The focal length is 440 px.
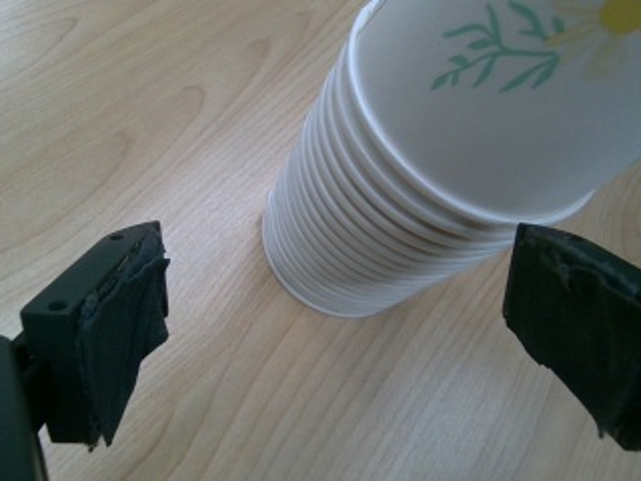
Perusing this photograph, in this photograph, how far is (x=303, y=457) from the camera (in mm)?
156

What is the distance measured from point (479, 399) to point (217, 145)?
15.8 centimetres

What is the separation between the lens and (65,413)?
61 millimetres

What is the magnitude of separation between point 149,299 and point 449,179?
68 millimetres

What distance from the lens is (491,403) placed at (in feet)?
0.618

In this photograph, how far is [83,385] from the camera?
0.060m

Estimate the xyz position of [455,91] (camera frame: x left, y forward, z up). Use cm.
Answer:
(-2.3, 7.5, 2.5)

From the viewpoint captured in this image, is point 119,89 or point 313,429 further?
point 119,89

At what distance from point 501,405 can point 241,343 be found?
11.5 centimetres

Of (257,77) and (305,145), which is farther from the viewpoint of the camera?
(257,77)

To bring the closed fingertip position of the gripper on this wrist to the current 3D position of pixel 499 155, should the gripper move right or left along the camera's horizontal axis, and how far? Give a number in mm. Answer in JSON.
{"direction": "right", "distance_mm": 33}

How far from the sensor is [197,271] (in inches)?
6.61

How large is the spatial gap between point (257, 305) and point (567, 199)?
0.378ft

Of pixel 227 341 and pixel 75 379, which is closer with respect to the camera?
pixel 75 379

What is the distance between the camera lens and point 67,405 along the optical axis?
6.0 centimetres

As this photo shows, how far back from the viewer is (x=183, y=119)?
19.1 centimetres

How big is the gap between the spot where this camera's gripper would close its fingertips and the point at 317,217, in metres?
0.019

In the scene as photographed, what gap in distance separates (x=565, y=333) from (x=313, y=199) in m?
0.067

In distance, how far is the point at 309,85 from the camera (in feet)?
0.731

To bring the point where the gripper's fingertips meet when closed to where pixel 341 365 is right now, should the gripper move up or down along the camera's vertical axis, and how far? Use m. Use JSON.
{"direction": "down", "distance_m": 0.048}

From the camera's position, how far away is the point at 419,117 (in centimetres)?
8.3

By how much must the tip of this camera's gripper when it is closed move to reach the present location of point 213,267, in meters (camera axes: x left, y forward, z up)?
(0.045, 0.059, -0.009)

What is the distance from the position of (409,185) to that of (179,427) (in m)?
0.112

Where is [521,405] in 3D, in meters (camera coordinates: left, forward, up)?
(-0.087, 0.193, -0.072)

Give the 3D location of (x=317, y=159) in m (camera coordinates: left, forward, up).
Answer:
(0.001, 0.110, 0.020)

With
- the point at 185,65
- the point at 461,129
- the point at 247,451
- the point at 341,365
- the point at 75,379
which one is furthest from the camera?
the point at 185,65

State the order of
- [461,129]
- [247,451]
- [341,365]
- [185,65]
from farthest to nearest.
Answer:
[185,65] → [341,365] → [247,451] → [461,129]
